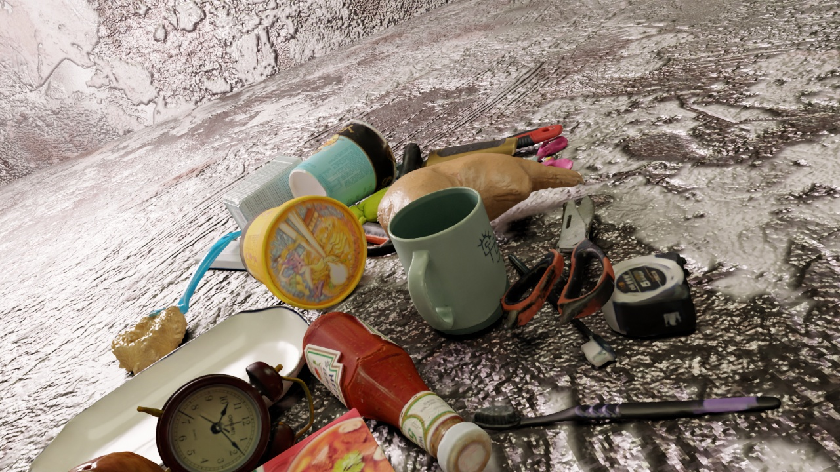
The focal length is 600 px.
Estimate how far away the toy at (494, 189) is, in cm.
64.2
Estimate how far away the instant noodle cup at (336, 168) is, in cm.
82.5
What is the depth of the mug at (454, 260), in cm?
50.6
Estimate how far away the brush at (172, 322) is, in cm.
73.6
